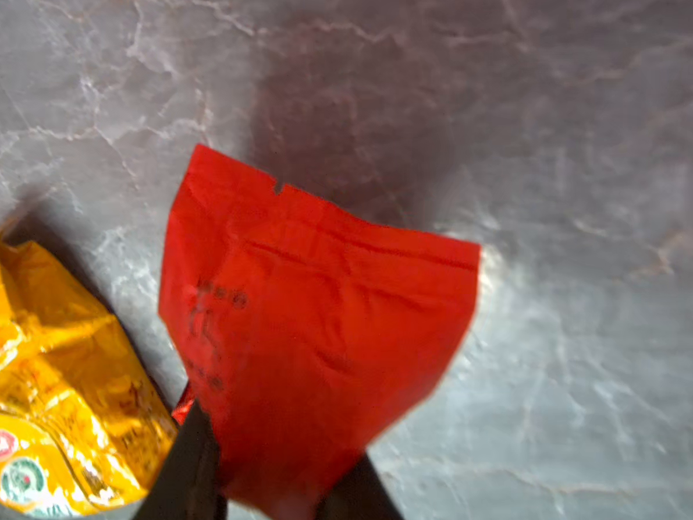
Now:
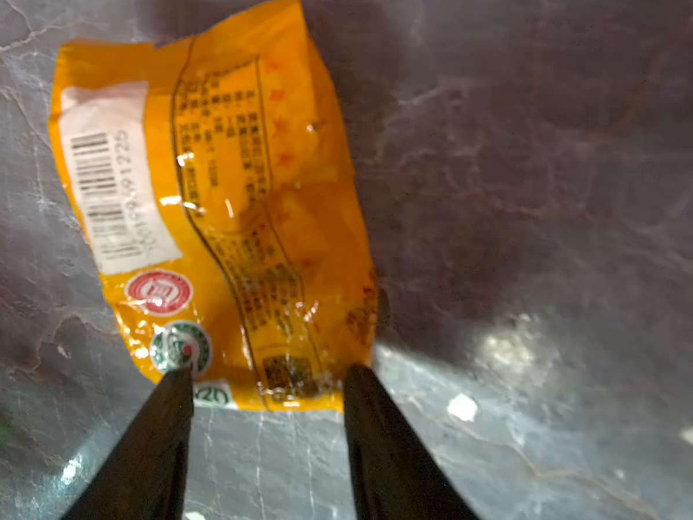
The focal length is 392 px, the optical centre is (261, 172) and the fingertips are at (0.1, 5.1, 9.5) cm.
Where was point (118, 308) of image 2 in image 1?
out of view
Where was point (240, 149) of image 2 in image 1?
out of view
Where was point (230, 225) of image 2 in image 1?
out of view
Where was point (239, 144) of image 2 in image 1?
out of view
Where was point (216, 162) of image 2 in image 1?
out of view
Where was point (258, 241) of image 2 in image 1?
[16, 399]
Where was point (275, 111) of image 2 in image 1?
out of view
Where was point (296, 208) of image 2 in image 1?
[43, 365]
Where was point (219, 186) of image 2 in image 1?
out of view
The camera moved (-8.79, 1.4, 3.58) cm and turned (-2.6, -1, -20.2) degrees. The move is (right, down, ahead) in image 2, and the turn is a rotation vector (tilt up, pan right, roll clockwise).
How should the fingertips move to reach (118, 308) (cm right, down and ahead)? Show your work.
Match in image 1: out of view, so can't triangulate
Depth: about 9.4 cm
Right of the camera: about -3.4 cm
Down from the camera: about 3.0 cm
From the fingertips = (right, down, depth) - fingertips = (-3.4, 3.0, 9.4) - (0.1, 5.1, 9.5) = (-3.5, -2.1, -0.1) cm
Between the fingers? no
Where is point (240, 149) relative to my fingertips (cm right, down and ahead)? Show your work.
Match in image 1: out of view, so can't triangulate
Depth: about 7.7 cm
Right of the camera = (x - centre x) * depth / focal length = (240 - 261) * 7.7 / 392 = -0.4 cm
Down from the camera = (y - centre y) * depth / focal length = (149 - 172) * 7.7 / 392 = -0.5 cm
From the fingertips = (right, down, depth) - fingertips = (-0.4, -0.5, 7.7) - (0.1, 5.1, 9.5) = (-0.5, -5.6, -1.8) cm
Between the fingers? no
